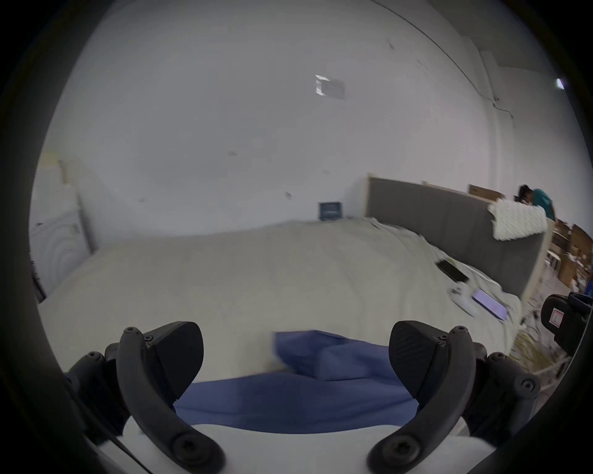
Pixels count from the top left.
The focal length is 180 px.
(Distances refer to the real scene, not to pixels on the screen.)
Pixel (411,129) and pixel (323,233) sit about 1.388 m from each other.
Pixel (419,176) and pixel (232,261) differ in depth, and the closer of them is pixel (232,261).
Between pixel (424,160) and pixel (323,233), the one lying at greater depth is pixel (424,160).
Of pixel (411,129) and pixel (178,203), the lower depth value goes to pixel (178,203).
Seen from the camera, pixel (412,211) lies at a depth of 0.810 m.
The actual distance between pixel (412,211) and pixel (424,160) is close to 1.085 m.
